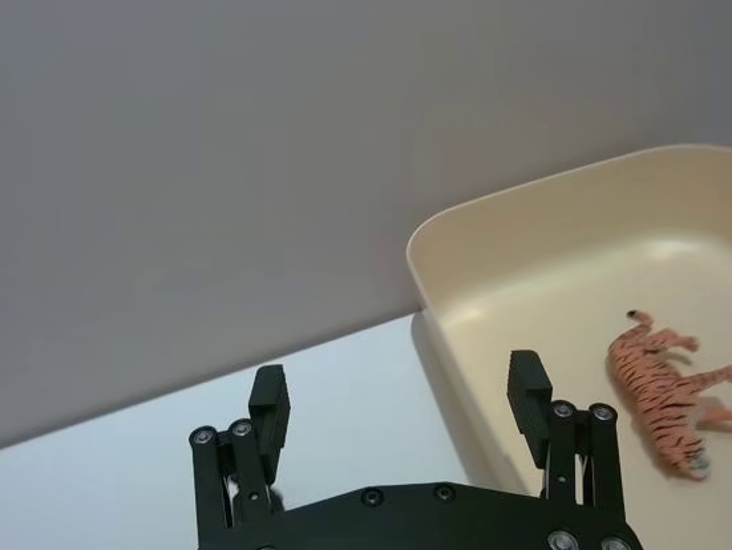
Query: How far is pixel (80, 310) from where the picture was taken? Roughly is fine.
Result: 0.31 m
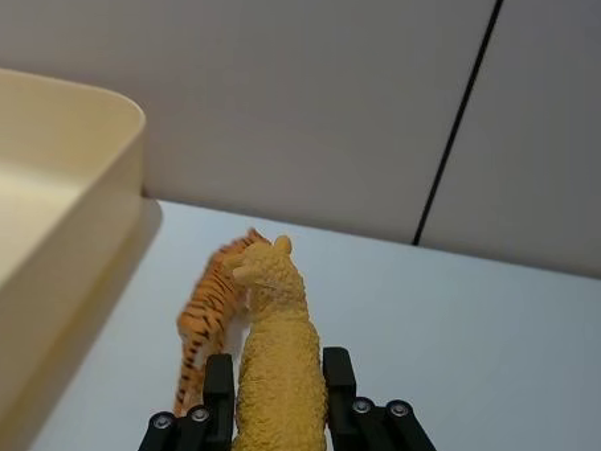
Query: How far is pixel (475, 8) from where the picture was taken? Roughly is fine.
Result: 0.33 m
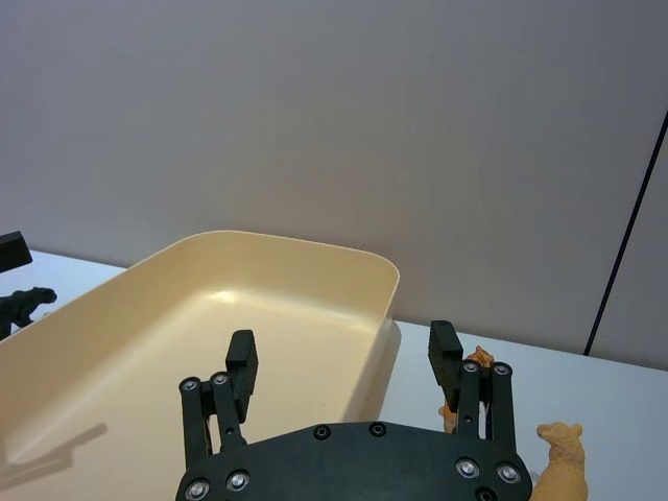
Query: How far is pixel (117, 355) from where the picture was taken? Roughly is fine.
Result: 0.38 m
